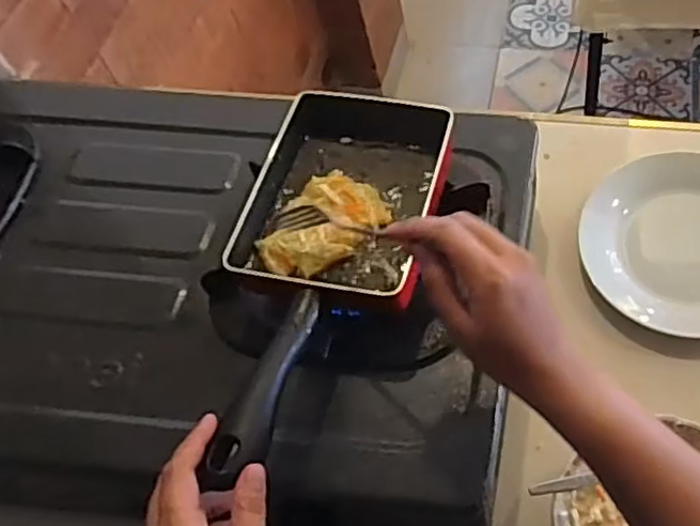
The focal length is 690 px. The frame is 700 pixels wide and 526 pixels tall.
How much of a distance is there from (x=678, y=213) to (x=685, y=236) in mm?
28

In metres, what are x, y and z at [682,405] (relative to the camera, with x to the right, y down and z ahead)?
(0.314, 0.135, 0.591)

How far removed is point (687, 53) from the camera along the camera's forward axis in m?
1.98

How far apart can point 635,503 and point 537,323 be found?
0.13m

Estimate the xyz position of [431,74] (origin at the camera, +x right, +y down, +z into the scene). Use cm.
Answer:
(30.5, -64.5, 240.6)

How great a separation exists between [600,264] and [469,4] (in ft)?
6.47

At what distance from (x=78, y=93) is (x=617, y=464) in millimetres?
896

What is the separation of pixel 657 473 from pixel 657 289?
35.5cm

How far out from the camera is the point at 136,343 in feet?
1.99

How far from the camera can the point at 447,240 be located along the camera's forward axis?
15.18 inches

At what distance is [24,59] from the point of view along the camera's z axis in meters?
1.03

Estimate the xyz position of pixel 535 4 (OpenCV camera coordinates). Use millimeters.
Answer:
(632, -856, 2247)

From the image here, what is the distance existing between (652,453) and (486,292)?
0.14 m

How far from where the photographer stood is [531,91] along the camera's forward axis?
2032 millimetres

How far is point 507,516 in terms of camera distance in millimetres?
566

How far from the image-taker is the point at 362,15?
6.091 feet

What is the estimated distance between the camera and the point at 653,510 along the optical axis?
1.235ft

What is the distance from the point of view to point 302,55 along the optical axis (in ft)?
5.93
